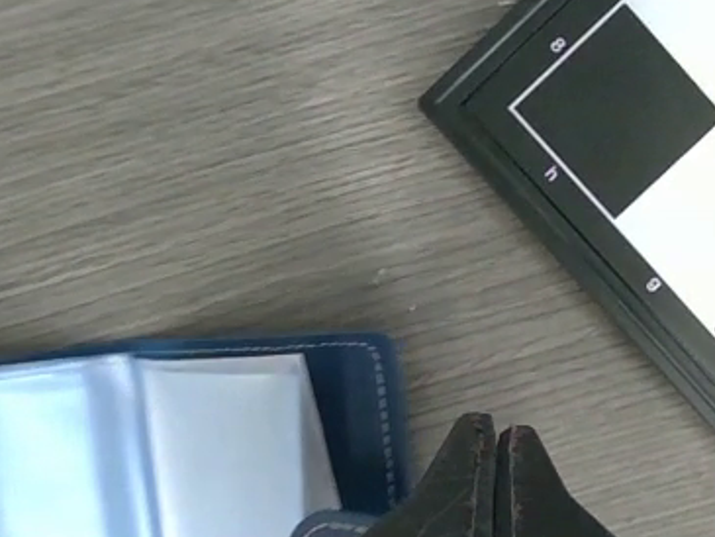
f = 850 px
I'd like the distance from the camera to the spot at pixel column 14, row 67. [centimeters] Approximately 23.9 centimeters.
From this vantage point, how far off is the spot at pixel column 257, row 369 in centimeters? Approximately 20.7 centimeters.
Work out how far the spot at pixel column 429, row 351 is from the spot at pixel column 14, row 67. [centimeters] Approximately 12.8 centimeters.
So how far away from us is the spot at pixel column 441, row 389 in this picture in centimeters? Approximately 22.4 centimeters.
Find the distance between the spot at pixel column 179, row 510 and the camera. [centimeters] Approximately 20.9 centimeters.
Say the depth of the spot at pixel column 429, row 351. [centimeters] Approximately 22.4 centimeters.
